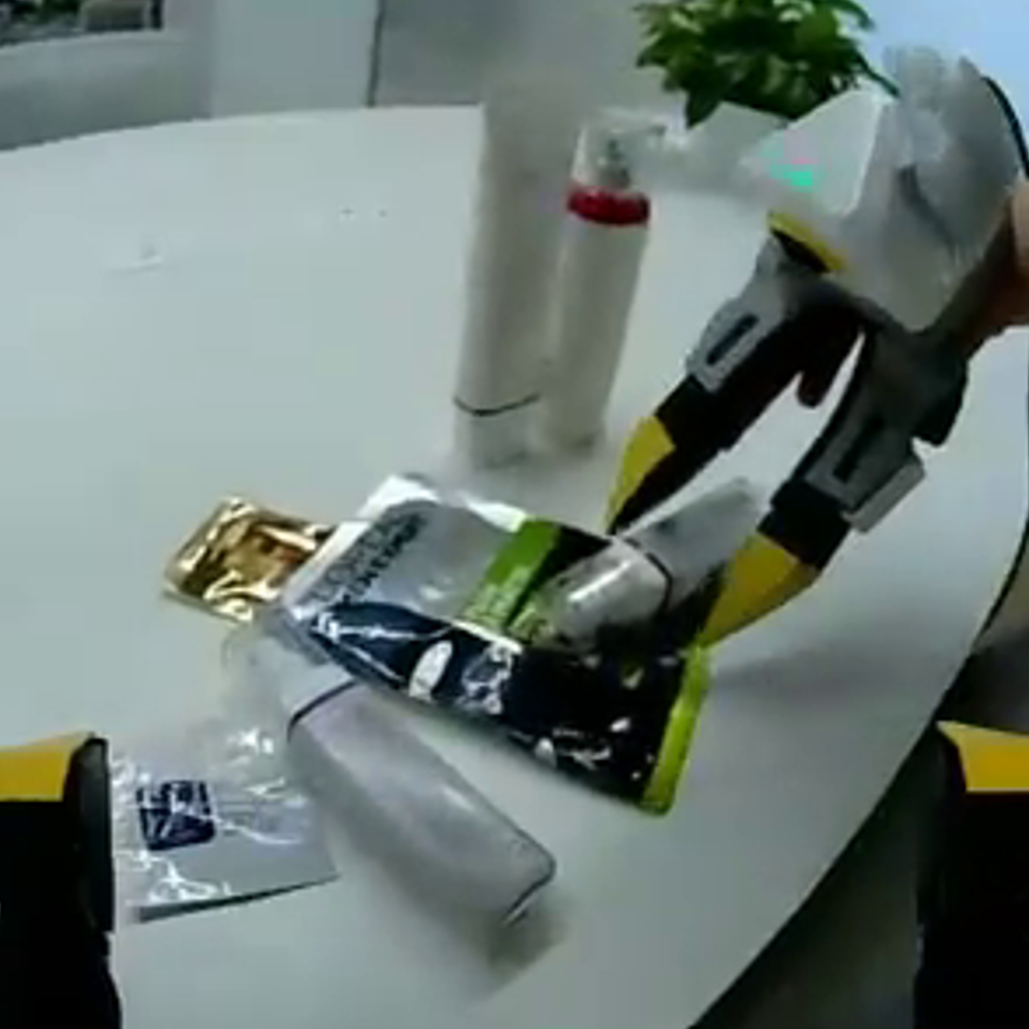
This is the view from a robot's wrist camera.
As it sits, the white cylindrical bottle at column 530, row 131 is 16.8cm tall.
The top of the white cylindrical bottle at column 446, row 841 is 2.9cm above the tabletop.
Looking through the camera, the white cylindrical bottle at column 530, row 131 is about 27.7cm away.
